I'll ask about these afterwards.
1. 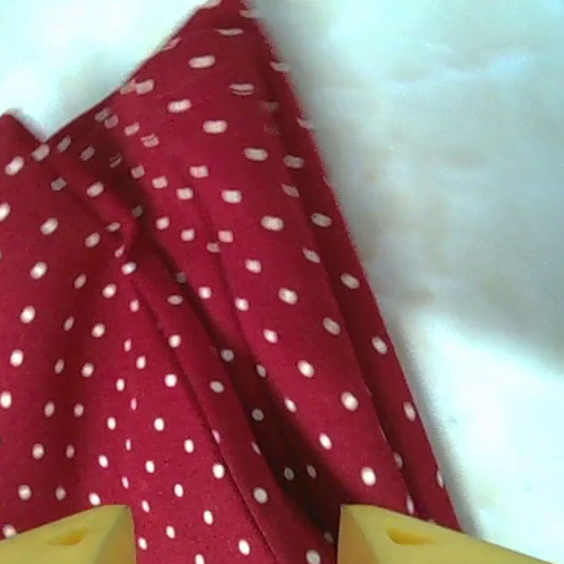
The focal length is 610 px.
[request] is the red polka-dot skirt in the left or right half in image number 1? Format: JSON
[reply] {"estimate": "left"}
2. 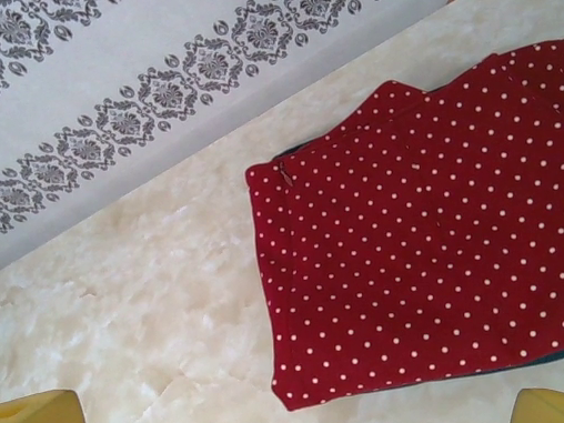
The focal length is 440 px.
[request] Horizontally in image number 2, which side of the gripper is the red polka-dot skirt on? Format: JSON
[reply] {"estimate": "right"}
